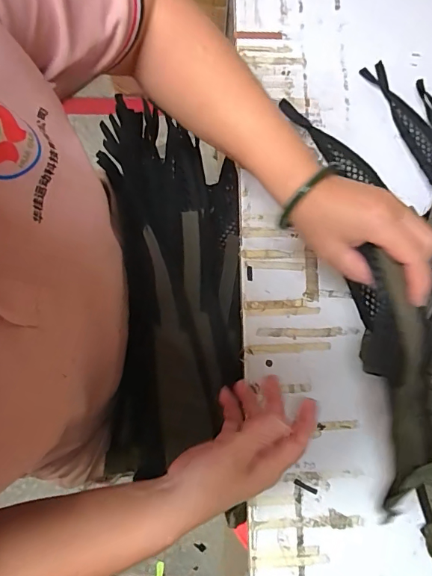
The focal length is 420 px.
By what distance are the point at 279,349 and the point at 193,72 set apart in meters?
0.306

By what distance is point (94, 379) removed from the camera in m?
0.410

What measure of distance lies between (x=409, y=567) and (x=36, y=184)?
0.523 meters

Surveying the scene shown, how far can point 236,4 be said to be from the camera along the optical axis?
23.16 inches

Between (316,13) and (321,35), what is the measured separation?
0.036 metres

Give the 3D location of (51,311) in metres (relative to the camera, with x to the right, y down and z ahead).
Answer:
(-0.118, 0.017, 0.302)

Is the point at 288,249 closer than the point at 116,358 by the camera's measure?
No

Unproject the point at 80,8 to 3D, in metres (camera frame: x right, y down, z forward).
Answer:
(-0.090, -0.186, 0.281)

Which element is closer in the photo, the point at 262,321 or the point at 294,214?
the point at 294,214

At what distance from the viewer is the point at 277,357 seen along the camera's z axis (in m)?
0.497

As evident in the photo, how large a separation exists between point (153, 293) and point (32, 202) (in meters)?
0.234

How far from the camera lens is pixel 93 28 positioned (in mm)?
293

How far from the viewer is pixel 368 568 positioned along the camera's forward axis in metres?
0.454

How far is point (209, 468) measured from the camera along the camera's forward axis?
0.348 meters

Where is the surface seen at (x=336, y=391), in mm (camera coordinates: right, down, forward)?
(139, 119, 491)

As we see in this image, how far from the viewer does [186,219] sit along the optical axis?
1.750 ft

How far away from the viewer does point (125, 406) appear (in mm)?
474

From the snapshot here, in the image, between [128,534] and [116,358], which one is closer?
[128,534]

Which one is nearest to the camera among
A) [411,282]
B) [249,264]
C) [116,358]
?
[411,282]

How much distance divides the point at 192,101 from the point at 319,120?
10.27 inches

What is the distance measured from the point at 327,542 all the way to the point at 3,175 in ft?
1.550

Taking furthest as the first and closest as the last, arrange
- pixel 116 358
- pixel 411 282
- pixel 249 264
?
pixel 249 264
pixel 116 358
pixel 411 282

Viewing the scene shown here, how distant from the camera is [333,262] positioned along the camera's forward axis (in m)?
0.353
